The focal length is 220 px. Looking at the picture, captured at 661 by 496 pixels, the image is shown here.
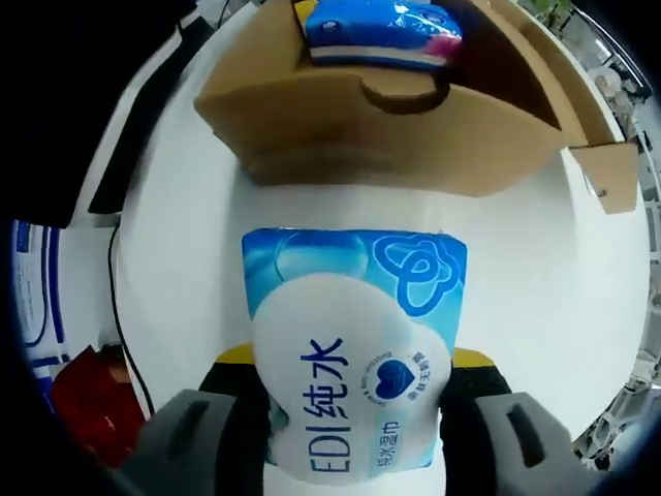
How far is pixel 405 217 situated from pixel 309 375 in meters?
0.11

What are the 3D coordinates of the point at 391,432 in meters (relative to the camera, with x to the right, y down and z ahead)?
(0.020, 0.077, 0.068)

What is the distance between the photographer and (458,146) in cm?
7.9

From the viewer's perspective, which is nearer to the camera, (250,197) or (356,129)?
(356,129)

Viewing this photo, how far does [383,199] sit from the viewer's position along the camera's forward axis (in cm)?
14.2

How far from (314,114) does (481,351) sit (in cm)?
18.3

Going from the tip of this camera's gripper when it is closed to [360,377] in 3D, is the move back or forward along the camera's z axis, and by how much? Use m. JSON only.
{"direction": "back", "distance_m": 0.056}

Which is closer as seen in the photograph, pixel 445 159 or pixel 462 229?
pixel 445 159

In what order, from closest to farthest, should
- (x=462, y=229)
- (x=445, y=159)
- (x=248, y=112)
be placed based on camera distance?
(x=248, y=112), (x=445, y=159), (x=462, y=229)

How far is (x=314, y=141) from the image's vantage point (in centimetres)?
8.8

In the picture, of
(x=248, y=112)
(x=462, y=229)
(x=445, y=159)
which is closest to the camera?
(x=248, y=112)

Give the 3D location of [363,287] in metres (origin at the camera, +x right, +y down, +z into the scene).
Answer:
(0.007, 0.013, 0.080)

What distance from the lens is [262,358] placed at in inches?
2.86

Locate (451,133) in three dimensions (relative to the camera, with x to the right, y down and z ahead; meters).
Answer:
(0.044, -0.049, 0.072)

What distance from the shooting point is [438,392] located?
0.07m

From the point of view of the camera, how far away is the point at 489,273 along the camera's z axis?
0.14 meters

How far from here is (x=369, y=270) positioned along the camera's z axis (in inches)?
3.35

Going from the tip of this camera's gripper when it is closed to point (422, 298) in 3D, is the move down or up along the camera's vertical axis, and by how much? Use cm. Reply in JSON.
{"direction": "up", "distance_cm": 3.7}

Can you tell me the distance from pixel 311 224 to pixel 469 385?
128 millimetres

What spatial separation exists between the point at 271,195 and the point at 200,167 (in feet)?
0.28

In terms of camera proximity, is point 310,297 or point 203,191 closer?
point 310,297

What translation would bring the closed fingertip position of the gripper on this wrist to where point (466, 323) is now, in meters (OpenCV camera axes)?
(0.075, -0.005, 0.005)

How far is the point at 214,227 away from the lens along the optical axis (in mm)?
147

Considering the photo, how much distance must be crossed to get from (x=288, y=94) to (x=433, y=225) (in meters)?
0.12

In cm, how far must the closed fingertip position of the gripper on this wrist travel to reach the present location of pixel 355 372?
5.7

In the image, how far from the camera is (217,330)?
0.14 m

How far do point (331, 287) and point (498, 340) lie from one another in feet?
0.48
